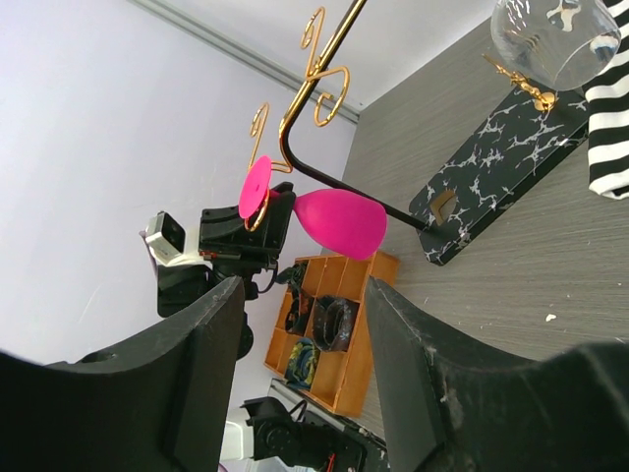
### Could you tell me how far to the left or right the striped cloth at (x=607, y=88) is from the fingers in millimeters? Digits only. Use signs: + is left.
-313

### Robot, how far forward along the tool axis is the striped cloth from your fingertips in millimeters? Digits only.
294

